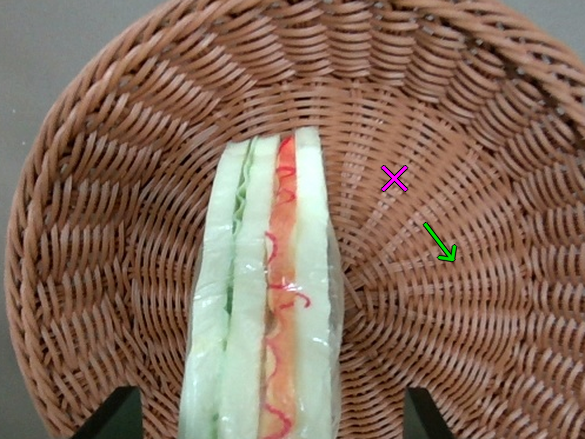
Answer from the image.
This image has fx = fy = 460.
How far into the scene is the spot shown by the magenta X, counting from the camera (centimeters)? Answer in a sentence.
In camera coordinates, the spot shown by the magenta X has a depth of 22.9 cm.
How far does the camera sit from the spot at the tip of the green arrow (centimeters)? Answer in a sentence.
The range from the camera to the spot at the tip of the green arrow is 23.0 cm.
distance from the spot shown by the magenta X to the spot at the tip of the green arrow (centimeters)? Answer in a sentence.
The segment joining the spot shown by the magenta X and the spot at the tip of the green arrow has a length of 5.1 cm.
